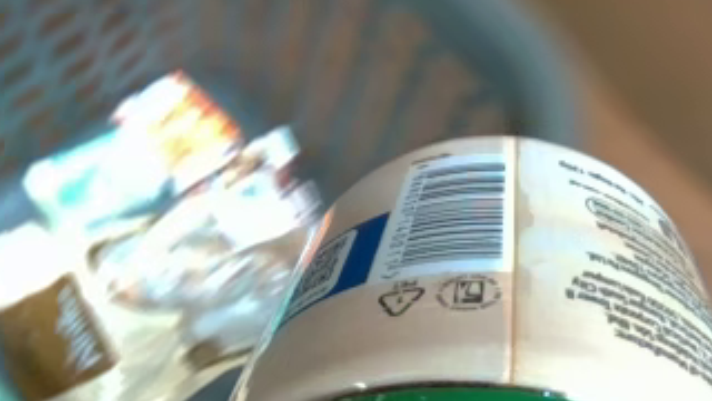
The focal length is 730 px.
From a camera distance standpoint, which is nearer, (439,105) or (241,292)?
(439,105)

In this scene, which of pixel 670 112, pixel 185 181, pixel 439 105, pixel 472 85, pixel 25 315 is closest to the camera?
pixel 472 85

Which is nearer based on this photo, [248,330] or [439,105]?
[439,105]

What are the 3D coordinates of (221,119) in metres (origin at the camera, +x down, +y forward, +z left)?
(-0.057, 0.546, 0.095)

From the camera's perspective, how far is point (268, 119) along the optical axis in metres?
0.559

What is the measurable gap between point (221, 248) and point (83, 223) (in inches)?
3.56

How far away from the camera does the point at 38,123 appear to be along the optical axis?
19.45 inches

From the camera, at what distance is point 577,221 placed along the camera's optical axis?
8.6 centimetres

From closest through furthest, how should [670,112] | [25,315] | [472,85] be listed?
[472,85], [25,315], [670,112]

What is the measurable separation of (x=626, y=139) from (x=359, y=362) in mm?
656

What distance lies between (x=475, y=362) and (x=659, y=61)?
25.27 inches

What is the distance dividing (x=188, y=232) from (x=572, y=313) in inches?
18.16

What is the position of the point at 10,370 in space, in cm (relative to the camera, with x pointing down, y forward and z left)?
(11.0, 47.6, 21.9)

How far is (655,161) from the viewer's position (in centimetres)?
66.2

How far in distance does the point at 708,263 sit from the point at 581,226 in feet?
2.025

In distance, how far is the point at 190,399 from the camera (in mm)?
482

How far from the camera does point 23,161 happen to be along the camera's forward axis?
51.2cm

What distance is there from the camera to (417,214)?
0.296ft

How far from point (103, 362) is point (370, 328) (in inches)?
17.36

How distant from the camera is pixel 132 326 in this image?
0.481 m

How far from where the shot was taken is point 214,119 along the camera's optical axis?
0.544m

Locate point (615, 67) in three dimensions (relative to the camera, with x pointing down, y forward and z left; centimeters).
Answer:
(-12.5, 67.8, -24.7)

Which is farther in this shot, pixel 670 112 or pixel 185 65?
pixel 670 112
